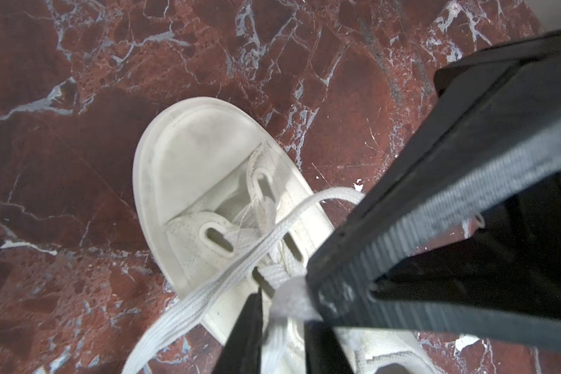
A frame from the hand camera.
**Question:** How much do the fingers need to go left or right to get in line with the shoe at (233, 220) (inches)?
**Answer:** That's 1.0 in left.

**Question:** Moving forward 1 in along where it's aimed, does the hand stay short of the shoe at (233, 220)?
**Answer:** yes

